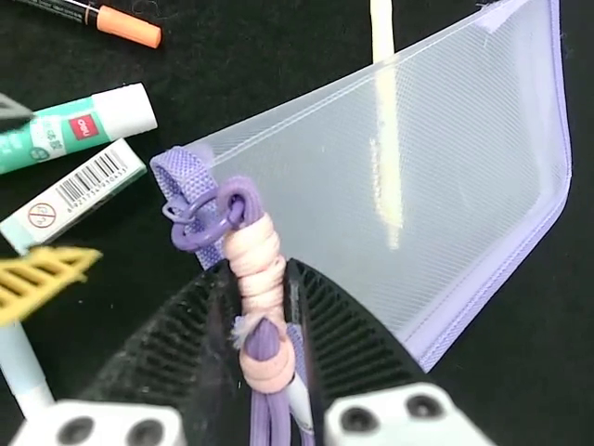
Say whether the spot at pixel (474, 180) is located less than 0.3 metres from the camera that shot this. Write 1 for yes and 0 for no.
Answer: 1
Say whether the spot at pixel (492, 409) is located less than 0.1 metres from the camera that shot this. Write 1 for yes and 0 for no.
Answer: 0
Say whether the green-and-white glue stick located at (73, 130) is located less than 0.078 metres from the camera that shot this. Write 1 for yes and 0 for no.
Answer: 0
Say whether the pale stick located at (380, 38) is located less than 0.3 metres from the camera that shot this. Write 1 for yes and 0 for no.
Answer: 1
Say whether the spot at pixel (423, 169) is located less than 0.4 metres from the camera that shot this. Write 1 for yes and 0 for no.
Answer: 1
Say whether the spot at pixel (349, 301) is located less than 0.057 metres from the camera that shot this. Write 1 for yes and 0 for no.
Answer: 0
